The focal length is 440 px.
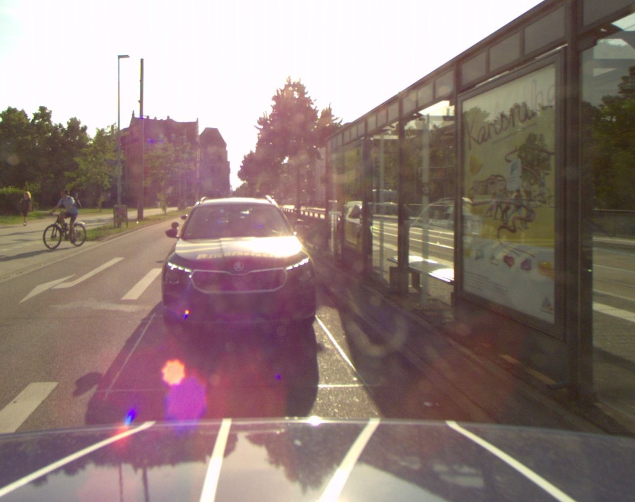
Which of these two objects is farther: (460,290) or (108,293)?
(108,293)

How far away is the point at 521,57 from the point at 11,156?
185 ft

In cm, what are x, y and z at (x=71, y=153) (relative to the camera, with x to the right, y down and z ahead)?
(-3265, -1273, 5169)

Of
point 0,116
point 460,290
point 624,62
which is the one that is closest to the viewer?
point 624,62

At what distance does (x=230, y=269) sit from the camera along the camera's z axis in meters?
4.51

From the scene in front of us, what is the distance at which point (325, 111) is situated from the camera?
1640 cm

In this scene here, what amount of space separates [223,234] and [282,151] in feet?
32.2

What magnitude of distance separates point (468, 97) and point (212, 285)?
2903mm

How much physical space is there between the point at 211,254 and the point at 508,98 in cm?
330

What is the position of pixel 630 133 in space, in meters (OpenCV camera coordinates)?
(26.07, -10.50, 43.14)

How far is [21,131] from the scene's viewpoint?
44.2 metres

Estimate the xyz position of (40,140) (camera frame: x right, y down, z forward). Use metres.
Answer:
(-36.93, -14.52, 50.86)

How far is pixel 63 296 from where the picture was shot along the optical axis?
709 cm

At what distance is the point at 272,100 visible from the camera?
1672cm

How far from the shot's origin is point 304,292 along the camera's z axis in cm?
492

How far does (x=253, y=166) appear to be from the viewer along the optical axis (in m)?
33.4

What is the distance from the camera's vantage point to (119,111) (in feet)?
64.6

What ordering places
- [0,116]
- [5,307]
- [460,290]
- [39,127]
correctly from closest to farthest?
1. [460,290]
2. [5,307]
3. [0,116]
4. [39,127]

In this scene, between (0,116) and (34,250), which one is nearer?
(34,250)

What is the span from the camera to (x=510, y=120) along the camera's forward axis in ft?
11.6

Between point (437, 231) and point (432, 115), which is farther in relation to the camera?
point (437, 231)

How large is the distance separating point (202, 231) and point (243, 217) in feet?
5.98

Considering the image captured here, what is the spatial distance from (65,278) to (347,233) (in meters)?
5.94
